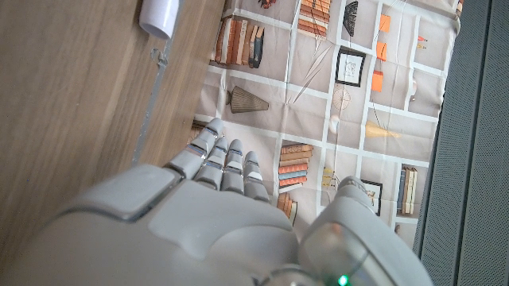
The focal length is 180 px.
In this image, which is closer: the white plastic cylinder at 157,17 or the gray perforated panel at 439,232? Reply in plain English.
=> The white plastic cylinder is in front.
